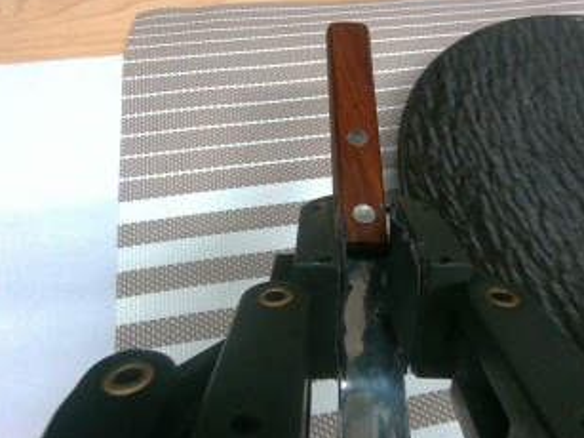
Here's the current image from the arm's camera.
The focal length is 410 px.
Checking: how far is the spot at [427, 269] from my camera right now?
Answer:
7.5 centimeters
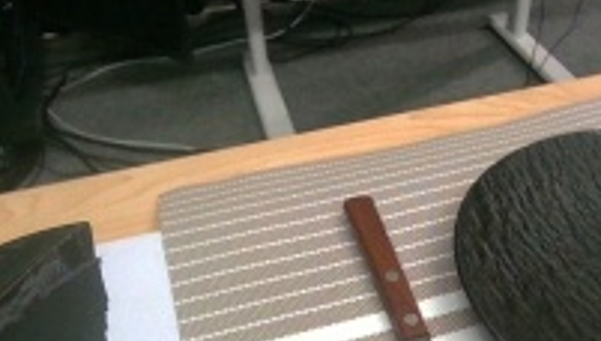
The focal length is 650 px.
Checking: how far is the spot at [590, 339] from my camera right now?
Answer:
26.1 centimeters
